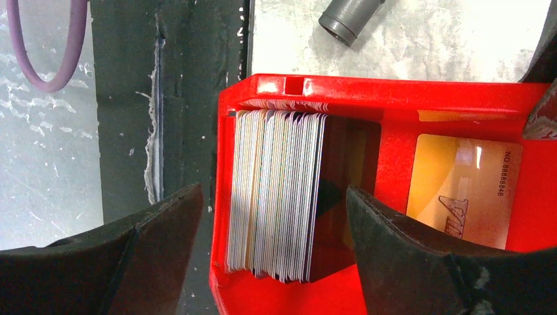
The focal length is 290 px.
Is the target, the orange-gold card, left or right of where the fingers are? right
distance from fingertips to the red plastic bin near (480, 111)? 10 cm
